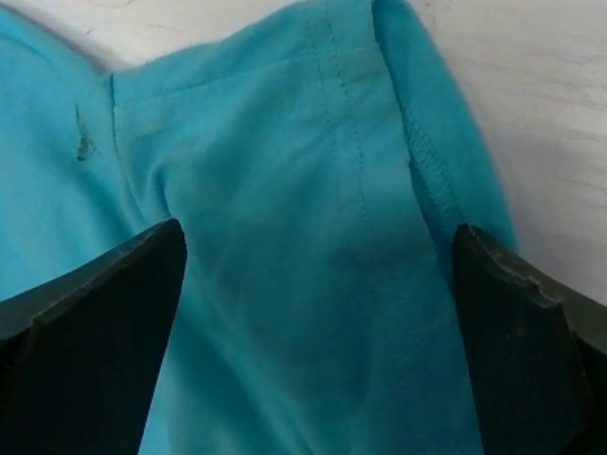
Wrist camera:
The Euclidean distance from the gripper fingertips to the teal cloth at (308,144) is 24 mm.
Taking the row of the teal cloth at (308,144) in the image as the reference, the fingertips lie below it.
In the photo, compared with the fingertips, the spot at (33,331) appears lower.
